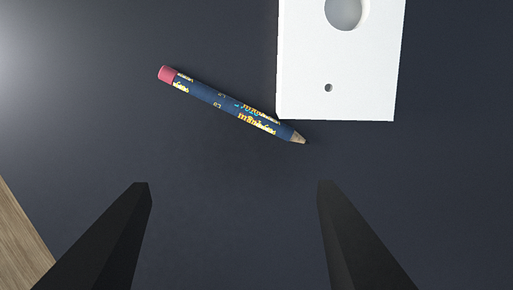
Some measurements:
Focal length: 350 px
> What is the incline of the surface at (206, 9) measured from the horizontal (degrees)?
0°
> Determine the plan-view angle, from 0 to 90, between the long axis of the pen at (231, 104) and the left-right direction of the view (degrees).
26°
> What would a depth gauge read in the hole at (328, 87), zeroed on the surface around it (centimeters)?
0.7 centimetres
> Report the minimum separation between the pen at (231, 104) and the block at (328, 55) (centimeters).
0.5 centimetres
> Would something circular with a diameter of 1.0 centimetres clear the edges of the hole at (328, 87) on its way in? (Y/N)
N
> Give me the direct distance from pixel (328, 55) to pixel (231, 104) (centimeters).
7.1 centimetres
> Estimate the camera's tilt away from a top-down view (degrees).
12°
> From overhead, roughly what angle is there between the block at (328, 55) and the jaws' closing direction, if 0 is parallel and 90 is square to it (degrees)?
88°
